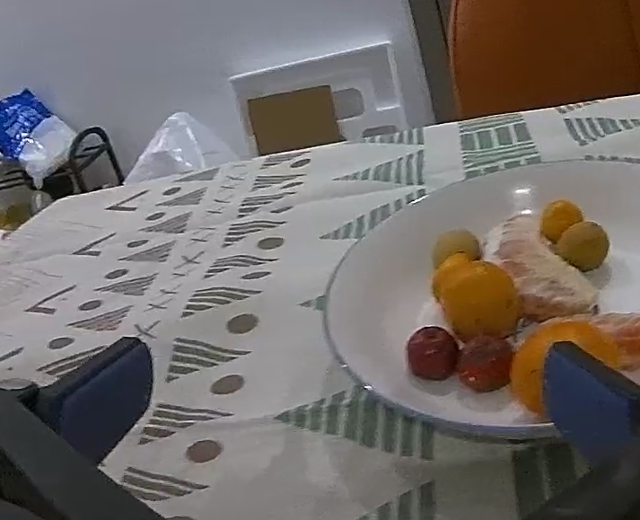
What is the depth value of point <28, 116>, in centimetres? 190.5 centimetres
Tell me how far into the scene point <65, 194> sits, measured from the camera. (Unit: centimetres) 197.2 centimetres
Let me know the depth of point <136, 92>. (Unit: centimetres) 190.1 centimetres
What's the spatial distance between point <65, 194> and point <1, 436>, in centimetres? 205.0 centimetres
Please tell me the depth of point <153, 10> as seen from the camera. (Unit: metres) 1.760 metres
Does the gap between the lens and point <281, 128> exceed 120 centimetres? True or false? True
